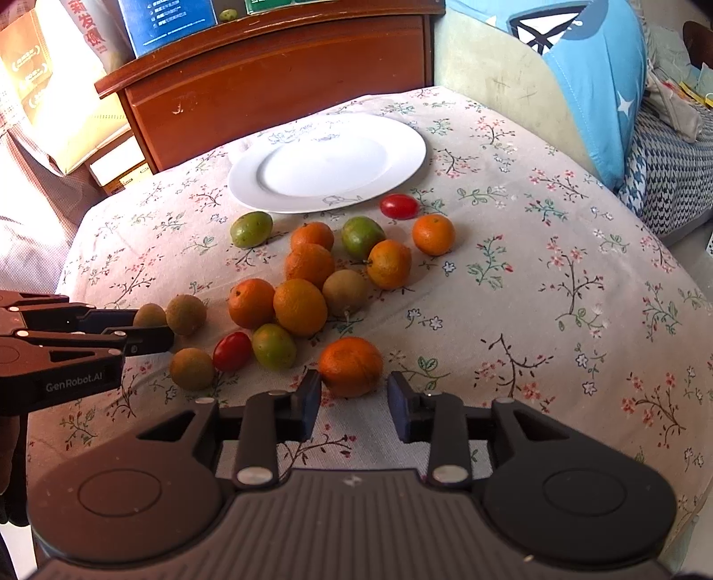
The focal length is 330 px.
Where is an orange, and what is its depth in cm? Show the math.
Location: (352, 365)
Edge pixels: (341, 338), (362, 395)
Apparent span = √((362 - 341)² + (395 - 338)²) = 61 px
Real span ≈ 3.1 cm
Distance from the camera = focal length × real span / apparent span = 330 × 3.1 / 61 = 16.8 cm
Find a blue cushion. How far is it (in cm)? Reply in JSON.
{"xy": [592, 75], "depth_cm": 19.6}
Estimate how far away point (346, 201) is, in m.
0.26
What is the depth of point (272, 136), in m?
0.36
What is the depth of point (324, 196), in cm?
27.5
